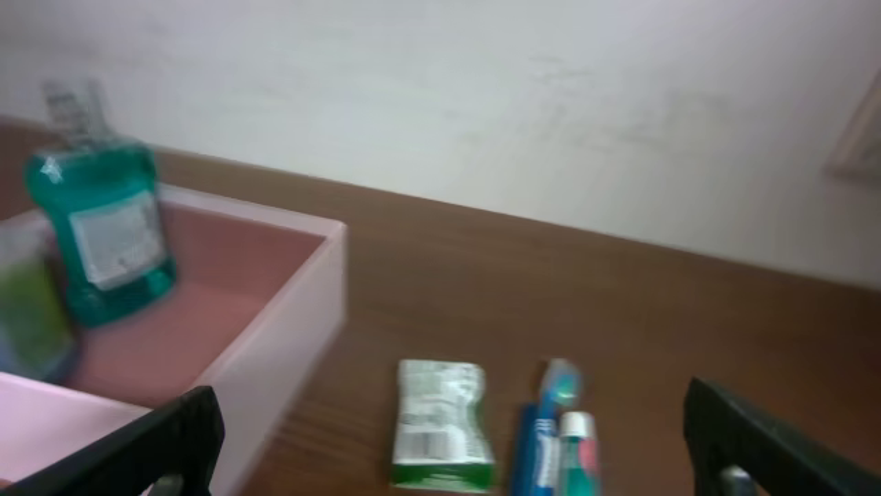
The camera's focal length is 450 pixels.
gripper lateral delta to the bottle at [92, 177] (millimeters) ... 231 left
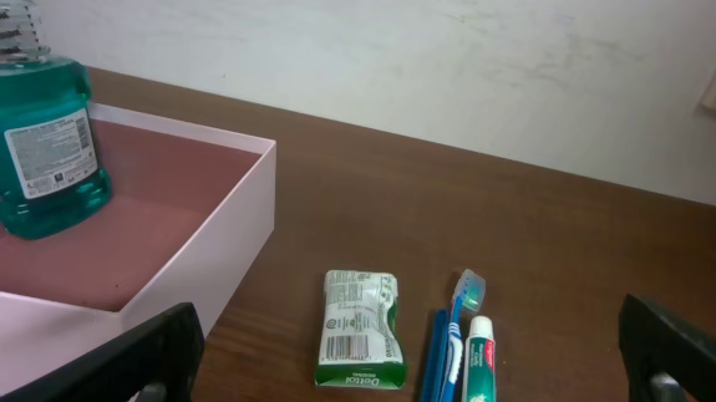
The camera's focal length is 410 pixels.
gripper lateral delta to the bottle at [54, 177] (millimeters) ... 265 left
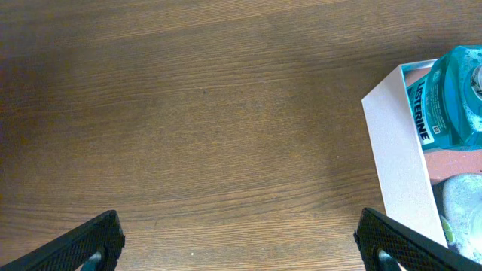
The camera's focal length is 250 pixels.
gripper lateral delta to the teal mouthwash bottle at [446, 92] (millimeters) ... 151 right
